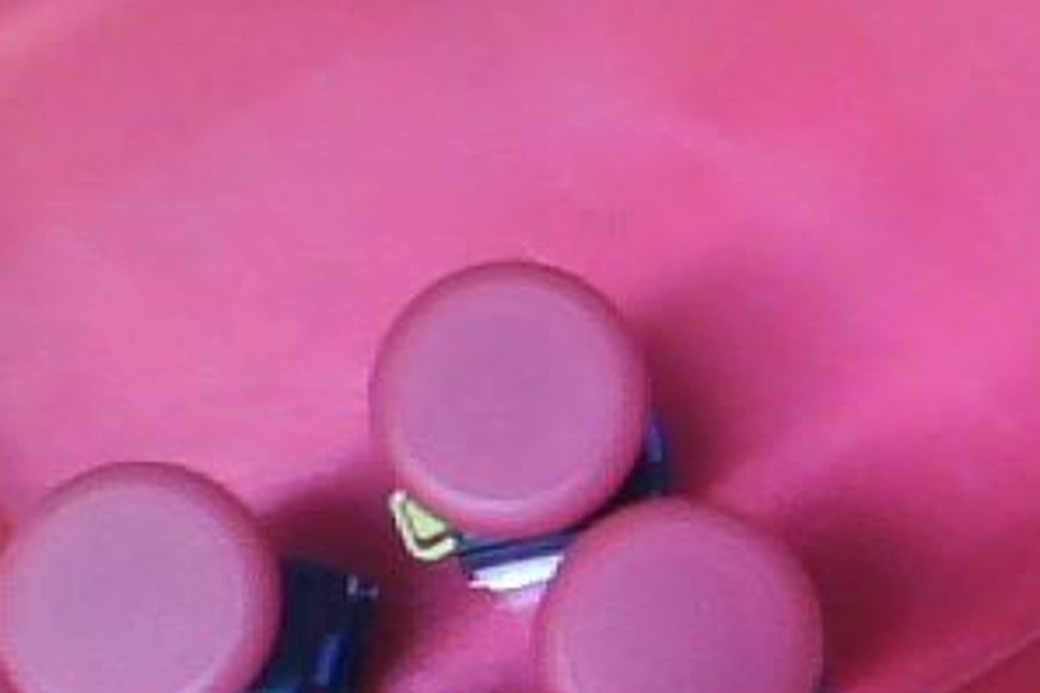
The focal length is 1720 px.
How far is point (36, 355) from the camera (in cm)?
31.5
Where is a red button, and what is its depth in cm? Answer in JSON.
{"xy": [138, 586], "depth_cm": 23.0}
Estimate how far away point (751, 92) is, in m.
0.315
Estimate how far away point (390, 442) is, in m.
0.234
